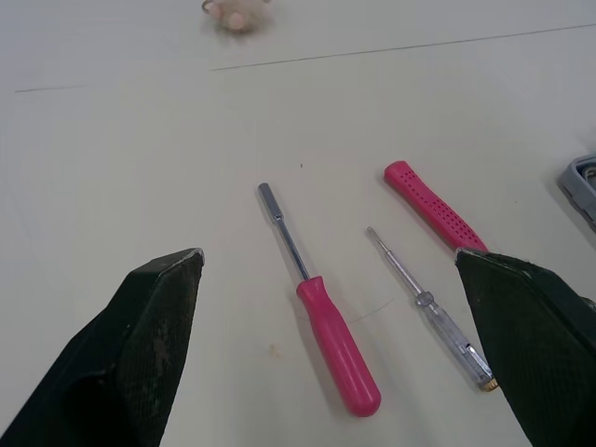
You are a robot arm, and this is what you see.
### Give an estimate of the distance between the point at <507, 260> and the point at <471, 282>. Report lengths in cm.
about 1.4 cm

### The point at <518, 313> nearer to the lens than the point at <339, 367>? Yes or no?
yes

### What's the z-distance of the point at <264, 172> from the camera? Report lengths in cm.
about 30.2 cm

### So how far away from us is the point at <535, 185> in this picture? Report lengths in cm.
about 32.5 cm

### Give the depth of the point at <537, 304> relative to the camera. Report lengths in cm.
about 6.9 cm

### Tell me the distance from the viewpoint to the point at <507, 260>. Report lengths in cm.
about 8.4 cm

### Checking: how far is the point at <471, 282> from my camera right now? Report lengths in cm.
about 9.6 cm

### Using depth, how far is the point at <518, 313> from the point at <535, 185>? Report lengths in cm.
about 30.3 cm

